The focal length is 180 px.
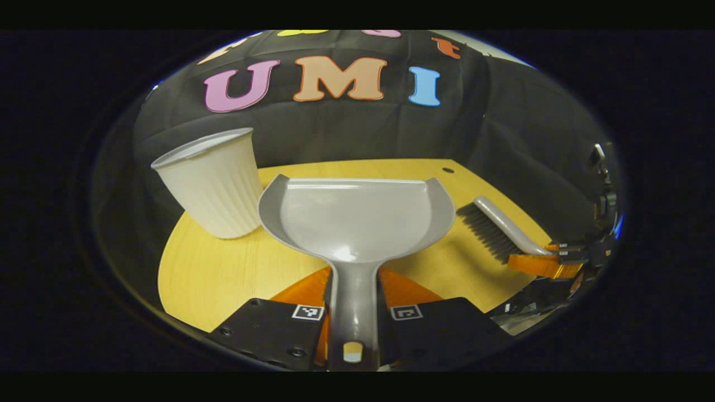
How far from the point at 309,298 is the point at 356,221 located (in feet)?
0.374

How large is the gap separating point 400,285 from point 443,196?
0.126m

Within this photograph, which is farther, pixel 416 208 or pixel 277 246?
pixel 277 246

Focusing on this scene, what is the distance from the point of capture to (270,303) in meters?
0.067

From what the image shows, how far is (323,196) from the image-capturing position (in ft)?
0.679

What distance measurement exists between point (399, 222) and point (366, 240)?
0.044 meters

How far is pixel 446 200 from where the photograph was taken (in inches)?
6.87

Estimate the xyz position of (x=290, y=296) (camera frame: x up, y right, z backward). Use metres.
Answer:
(-0.059, -0.037, -0.083)

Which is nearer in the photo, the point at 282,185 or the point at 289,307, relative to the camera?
the point at 289,307

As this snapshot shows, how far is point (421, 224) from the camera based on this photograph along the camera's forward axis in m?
0.182

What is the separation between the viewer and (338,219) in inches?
7.46

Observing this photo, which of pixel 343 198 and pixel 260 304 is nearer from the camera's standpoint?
pixel 260 304

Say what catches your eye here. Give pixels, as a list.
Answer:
- yellow desktop [224,273]
- white ribbed garbage bin [215,181]

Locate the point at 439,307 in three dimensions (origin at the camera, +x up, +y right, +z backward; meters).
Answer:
(-0.057, 0.040, -0.065)

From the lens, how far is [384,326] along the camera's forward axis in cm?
6.0

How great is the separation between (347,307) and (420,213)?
5.46 inches

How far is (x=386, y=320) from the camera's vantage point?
0.063m

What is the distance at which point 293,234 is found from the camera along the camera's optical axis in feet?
0.553
